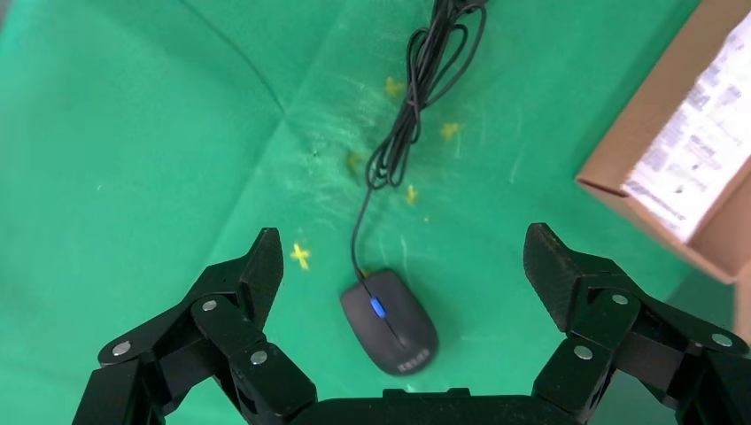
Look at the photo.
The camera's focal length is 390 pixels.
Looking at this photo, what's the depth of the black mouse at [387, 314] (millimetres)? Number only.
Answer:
322
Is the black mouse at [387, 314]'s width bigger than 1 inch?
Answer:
yep
